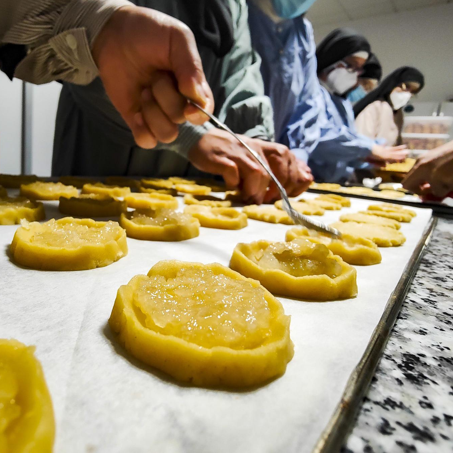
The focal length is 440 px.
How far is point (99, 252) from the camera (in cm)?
24.4
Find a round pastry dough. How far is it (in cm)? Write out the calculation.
Pixel: (203, 325)
Opposite edges: (114, 301), (293, 349)
Apparent size = √((293 − 114)² + (349 − 301)²) = 185 px
Actual size ≈ 7.7 cm
Distance = focal length × actual size / apparent size = 440 × 7.7 / 185 = 18.3 cm
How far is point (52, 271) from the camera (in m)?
0.237
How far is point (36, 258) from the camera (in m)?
0.237
